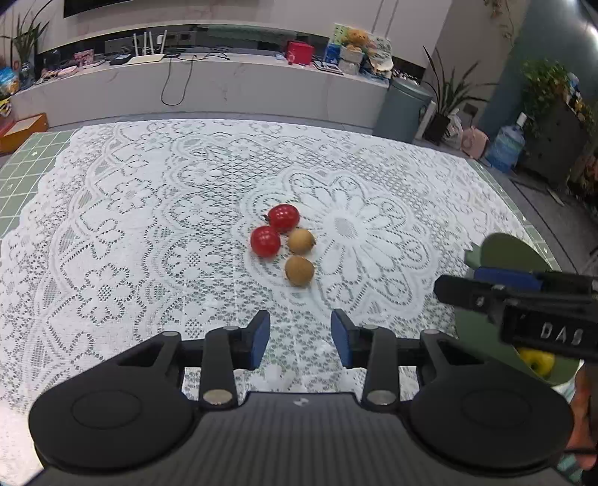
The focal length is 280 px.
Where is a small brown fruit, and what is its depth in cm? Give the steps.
Location: (298, 268)
Edge pixels: (299, 256), (299, 286)
Span in the image = 286 - 256 = 30 px
Physical span ≈ 2.8 cm
Depth = focal length × physical span / span in the image = 280 × 2.8 / 30 = 26.1 cm
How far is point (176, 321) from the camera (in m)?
0.219
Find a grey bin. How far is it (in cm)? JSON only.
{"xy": [406, 100], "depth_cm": 127.9}
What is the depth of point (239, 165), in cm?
38.2
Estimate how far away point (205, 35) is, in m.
1.237
